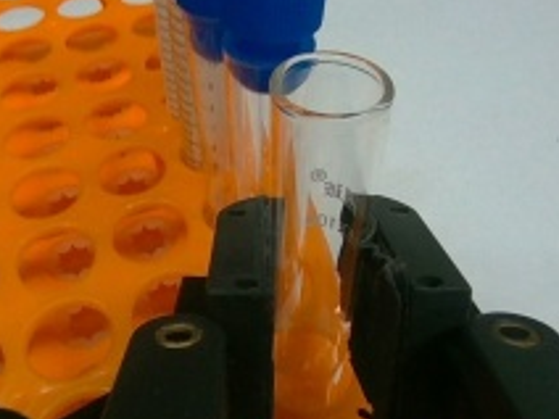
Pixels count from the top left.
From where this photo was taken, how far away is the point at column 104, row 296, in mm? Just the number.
124
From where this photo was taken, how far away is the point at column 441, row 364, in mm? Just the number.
78
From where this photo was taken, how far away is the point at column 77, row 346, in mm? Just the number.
122
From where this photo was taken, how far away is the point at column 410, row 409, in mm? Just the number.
80
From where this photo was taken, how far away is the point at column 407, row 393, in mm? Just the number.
79
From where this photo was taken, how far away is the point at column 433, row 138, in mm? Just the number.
232
